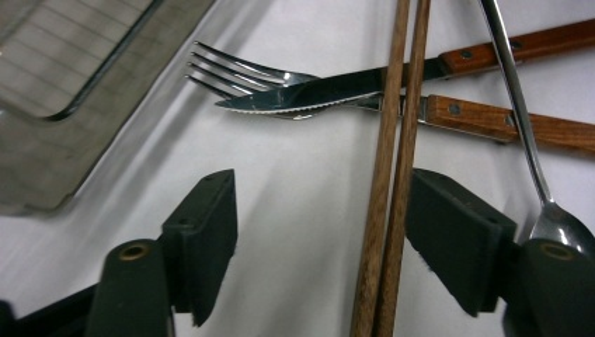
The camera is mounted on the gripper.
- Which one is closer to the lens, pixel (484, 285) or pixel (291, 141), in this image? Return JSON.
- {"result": "pixel (484, 285)"}
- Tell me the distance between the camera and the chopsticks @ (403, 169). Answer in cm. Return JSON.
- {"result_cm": 12.9}
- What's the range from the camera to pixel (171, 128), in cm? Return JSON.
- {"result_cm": 13.5}
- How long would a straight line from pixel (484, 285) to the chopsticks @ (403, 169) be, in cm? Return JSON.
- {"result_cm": 6.7}
